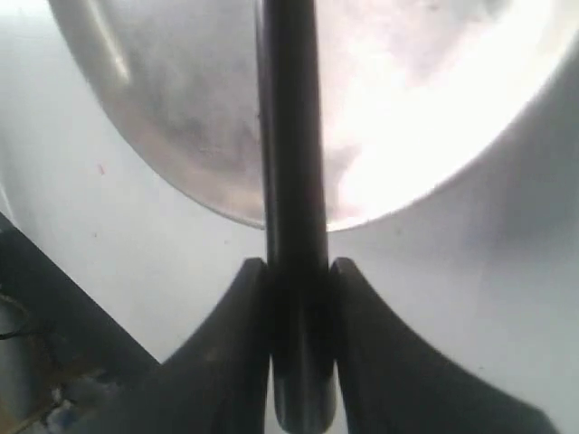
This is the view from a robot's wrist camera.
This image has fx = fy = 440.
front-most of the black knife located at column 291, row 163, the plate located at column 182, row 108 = The black knife.
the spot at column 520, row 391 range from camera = 0.159 metres.
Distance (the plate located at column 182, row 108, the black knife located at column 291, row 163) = 0.138 metres.
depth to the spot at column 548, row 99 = 0.126 metres.
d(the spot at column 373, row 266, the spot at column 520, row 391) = 0.067 metres.
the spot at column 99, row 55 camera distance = 0.250 metres.
